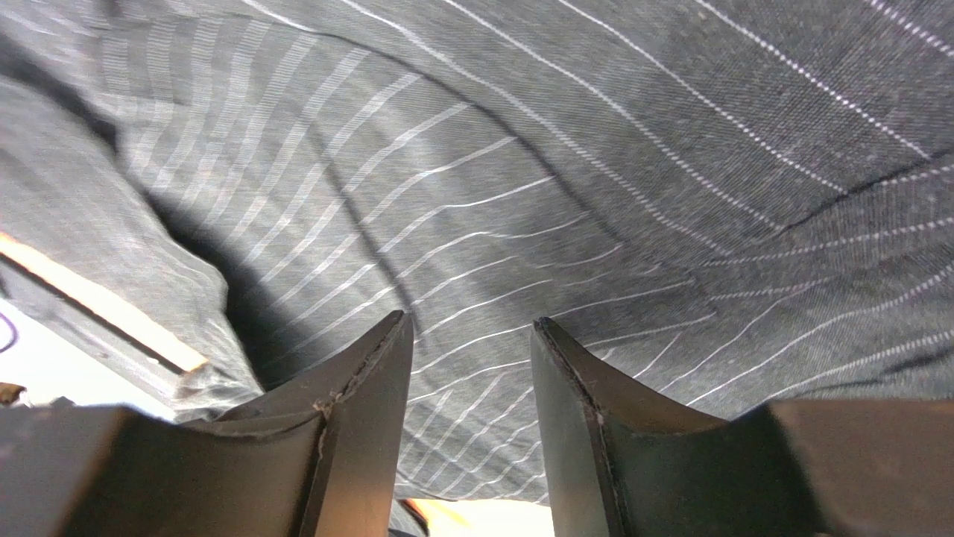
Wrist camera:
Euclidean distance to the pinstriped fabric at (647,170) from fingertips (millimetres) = 68
